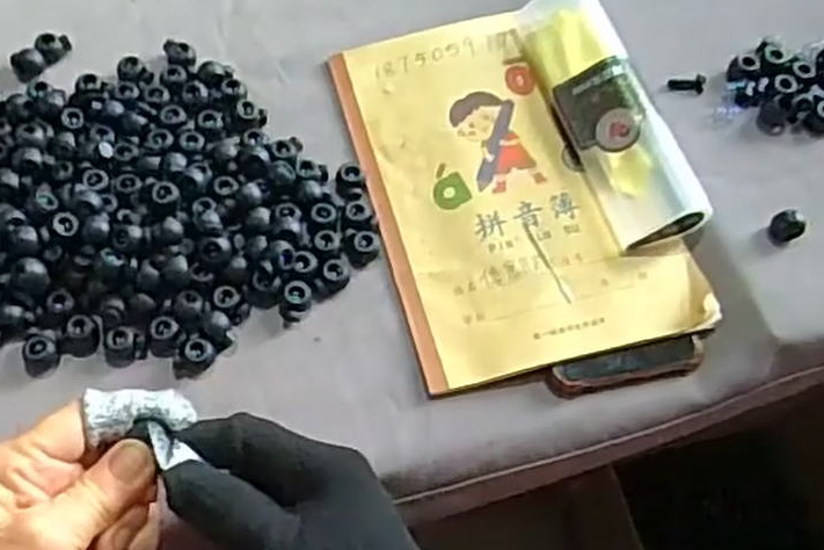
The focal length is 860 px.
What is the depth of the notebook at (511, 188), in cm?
43.9
